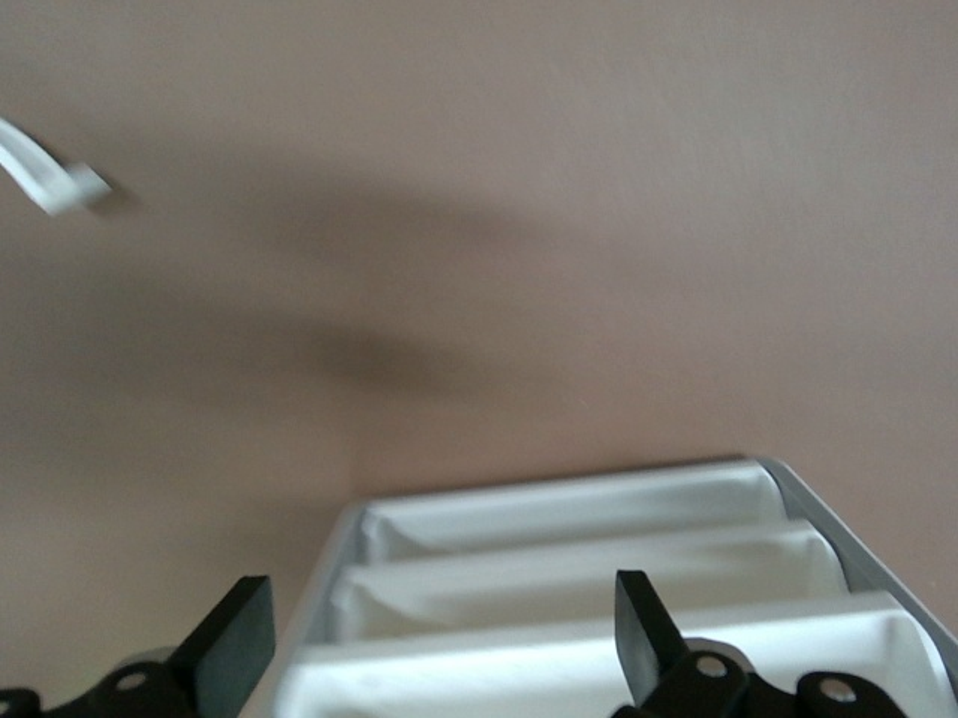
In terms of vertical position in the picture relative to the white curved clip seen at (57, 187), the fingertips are further down.
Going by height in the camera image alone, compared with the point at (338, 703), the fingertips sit higher.
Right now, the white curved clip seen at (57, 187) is 0.306 meters from the gripper tips.
